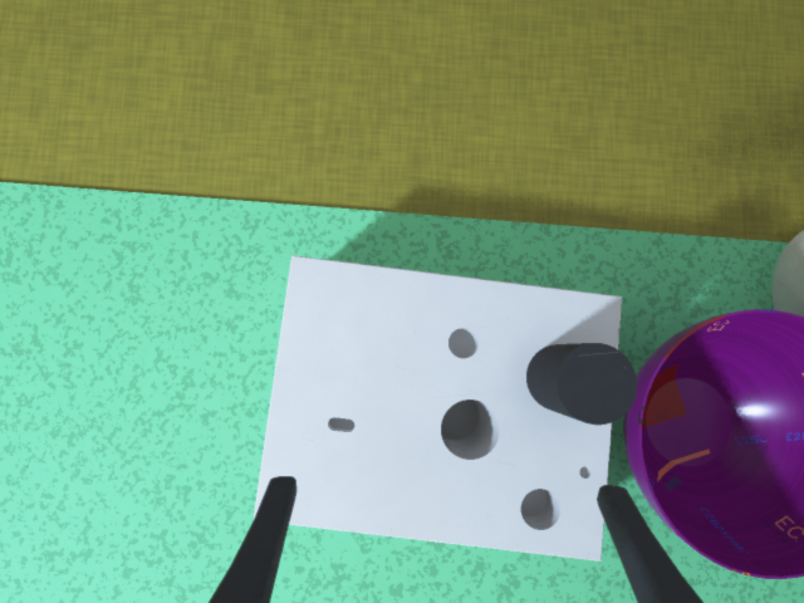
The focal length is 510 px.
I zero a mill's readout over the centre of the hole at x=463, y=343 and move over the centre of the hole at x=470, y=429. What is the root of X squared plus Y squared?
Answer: Approx. 3.5 cm
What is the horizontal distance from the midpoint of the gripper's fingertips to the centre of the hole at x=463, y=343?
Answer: Approx. 3.8 cm
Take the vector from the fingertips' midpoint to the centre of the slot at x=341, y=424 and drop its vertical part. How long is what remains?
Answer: Approx. 3.2 cm
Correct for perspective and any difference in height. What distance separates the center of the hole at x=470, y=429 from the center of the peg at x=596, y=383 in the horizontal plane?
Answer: Approx. 4.2 cm
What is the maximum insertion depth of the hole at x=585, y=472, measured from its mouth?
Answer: Approx. 0.3 cm
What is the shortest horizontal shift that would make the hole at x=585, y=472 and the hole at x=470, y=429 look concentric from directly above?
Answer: Approx. 4.9 cm
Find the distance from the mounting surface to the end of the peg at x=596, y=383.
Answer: Approx. 3.8 cm
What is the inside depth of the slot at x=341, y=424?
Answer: Approx. 0.7 cm
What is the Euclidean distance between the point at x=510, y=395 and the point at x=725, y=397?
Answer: Approx. 13.2 cm
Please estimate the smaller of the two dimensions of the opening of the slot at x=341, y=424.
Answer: Approx. 0.5 cm
